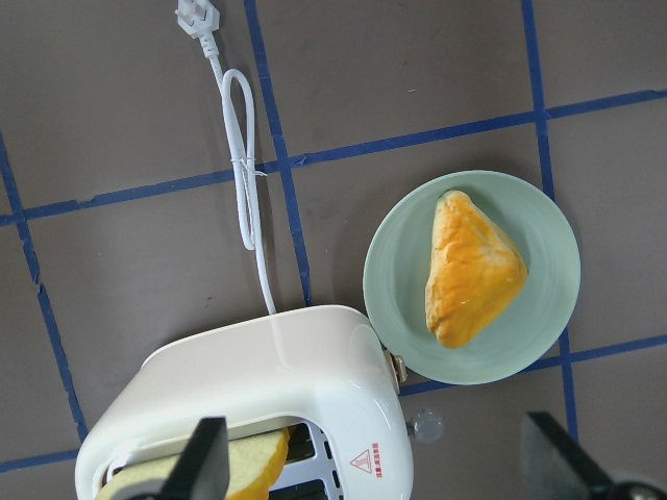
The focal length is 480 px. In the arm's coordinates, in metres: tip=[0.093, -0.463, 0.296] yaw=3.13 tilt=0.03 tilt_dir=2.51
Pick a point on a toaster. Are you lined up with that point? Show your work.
Toaster: pixel (309, 370)
Spot straight below the gripper: (341, 276)
Offset right in the picture ~ -0.028 m
Offset up in the picture ~ -0.038 m
Picture right, in the arm's axes = (cos(yaw), sin(yaw)) = (cos(3.13), sin(3.13)) = (-1.000, 0.012)
Picture up, in the arm's axes = (-sin(yaw), cos(yaw)) = (-0.012, -1.000)
Move = offset right * picture right + offset up * picture up = -0.028 * (-1.000, 0.012) + (-0.038) * (-0.012, -1.000) = (0.028, 0.038) m
Target = tip + move = (0.093, -0.463) + (0.028, 0.038) = (0.121, -0.425) m
Distance to move = sqrt(0.028**2 + 0.038**2) = 0.047 m
Lined up (within 0.02 m)? 0.047 >= 0.02, so no
